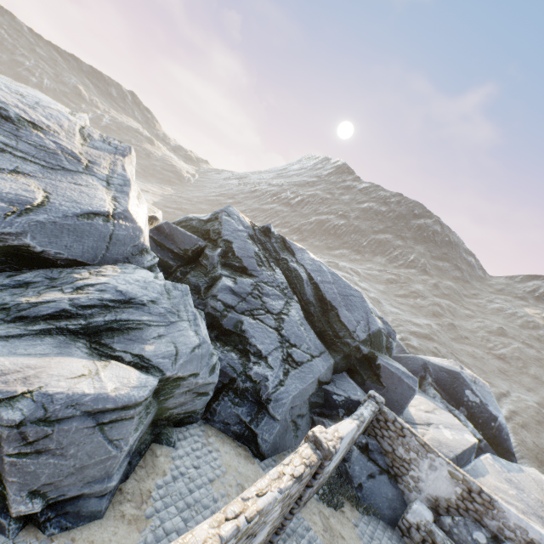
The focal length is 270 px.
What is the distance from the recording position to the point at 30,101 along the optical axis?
12.0 meters

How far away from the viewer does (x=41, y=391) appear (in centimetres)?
522

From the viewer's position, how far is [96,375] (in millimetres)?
6109

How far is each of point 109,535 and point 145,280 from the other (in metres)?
6.61

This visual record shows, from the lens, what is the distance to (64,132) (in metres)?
12.0

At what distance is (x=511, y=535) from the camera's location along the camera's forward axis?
8938mm

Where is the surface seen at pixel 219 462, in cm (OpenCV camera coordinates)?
(-162, 591, 843)

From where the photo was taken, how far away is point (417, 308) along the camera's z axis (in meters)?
53.7

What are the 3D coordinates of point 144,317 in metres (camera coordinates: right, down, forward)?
(-3.89, 1.38, 8.27)

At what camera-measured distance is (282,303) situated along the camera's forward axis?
13.2 meters

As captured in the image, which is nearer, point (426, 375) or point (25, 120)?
point (25, 120)

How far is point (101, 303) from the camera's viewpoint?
7805mm

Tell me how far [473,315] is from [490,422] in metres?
54.6

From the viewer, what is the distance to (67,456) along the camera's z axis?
17.1 feet

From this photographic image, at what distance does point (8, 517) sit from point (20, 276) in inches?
226

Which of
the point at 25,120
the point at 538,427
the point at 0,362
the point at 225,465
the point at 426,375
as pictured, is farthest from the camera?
the point at 538,427

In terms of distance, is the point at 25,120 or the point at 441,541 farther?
the point at 25,120

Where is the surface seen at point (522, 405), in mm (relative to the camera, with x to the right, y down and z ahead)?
(31607, 16796, 34344)

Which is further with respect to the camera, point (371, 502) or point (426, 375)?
point (426, 375)

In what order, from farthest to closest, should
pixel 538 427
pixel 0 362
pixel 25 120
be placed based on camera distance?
pixel 538 427
pixel 25 120
pixel 0 362

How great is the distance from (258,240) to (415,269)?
69961 mm

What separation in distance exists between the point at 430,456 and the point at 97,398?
11.6 meters

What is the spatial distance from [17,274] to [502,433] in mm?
24501
